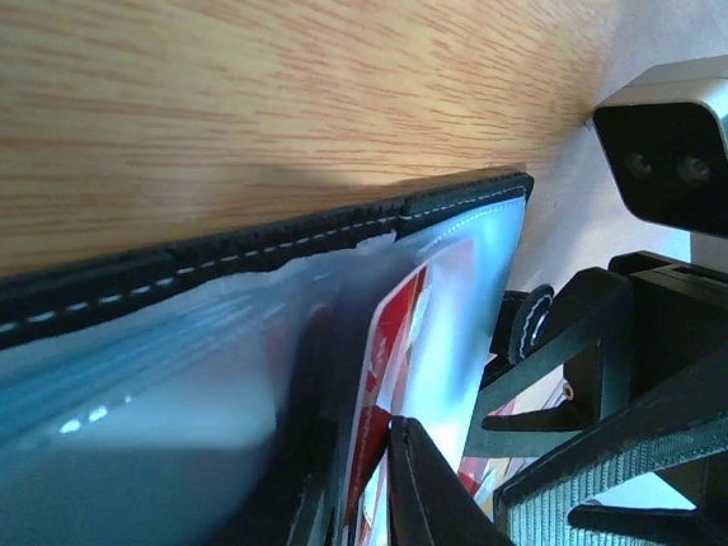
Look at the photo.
[request] Identify the one closer to the camera: the surface at <297, 144> or the surface at <652, 321>.
[reply] the surface at <297, 144>
[request] How far does the surface at <118, 186> lie from the point of view of this shot?
[reply] approx. 4.7 cm
[request] What distance separates the surface at <623, 100> from the camera?
[reply] approx. 13.6 cm
[request] Say how far the surface at <118, 186> is from the surface at <297, 144>.
[reply] approx. 2.3 cm
[request] Is the surface at <658, 528> less than 9 cm out from the lens?
[reply] nope
[request] What's the depth to the surface at <235, 351>?
[reply] approx. 6.5 cm
